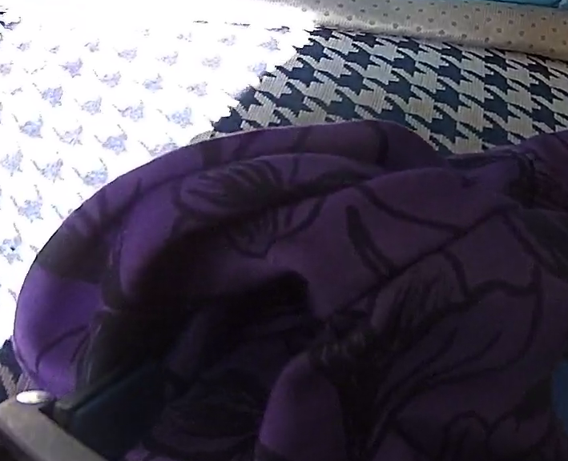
viewer distance to the point at <557, 281> = 14 centimetres
depth reading for the point at <478, 125> = 27 centimetres
the point at <59, 201> depth from viewpoint = 25 centimetres
the point at <239, 254> depth estimate = 15 centimetres
distant one of the point at <43, 126>, the point at <237, 346> = the point at <43, 126>
